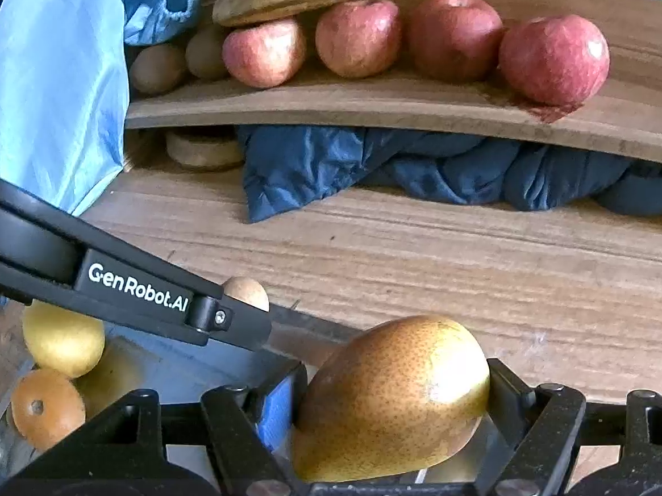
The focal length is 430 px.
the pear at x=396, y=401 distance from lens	10.9 cm
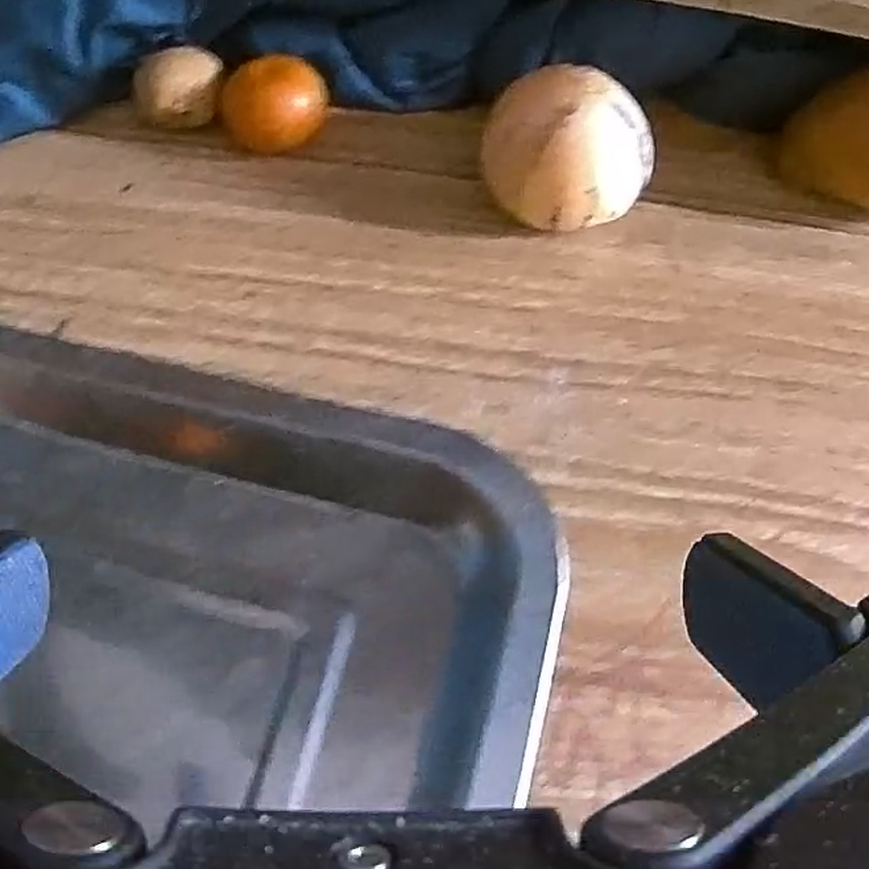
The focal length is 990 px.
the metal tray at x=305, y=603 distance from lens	21.9 cm
